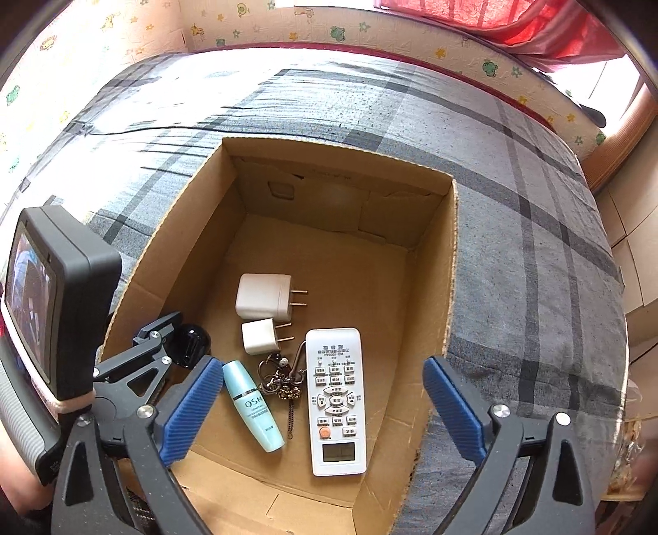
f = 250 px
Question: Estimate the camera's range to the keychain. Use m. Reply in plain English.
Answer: 0.213 meters.

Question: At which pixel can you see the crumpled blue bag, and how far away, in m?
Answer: The camera can't see the crumpled blue bag from here.

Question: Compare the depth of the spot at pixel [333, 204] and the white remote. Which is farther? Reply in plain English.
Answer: It's the spot at pixel [333, 204].

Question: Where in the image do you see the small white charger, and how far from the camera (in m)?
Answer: [258, 337], 0.213 meters

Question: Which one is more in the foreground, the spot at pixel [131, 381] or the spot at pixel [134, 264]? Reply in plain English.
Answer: The spot at pixel [131, 381], it seems.

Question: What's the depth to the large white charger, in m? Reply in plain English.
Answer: 0.226 meters from the camera.

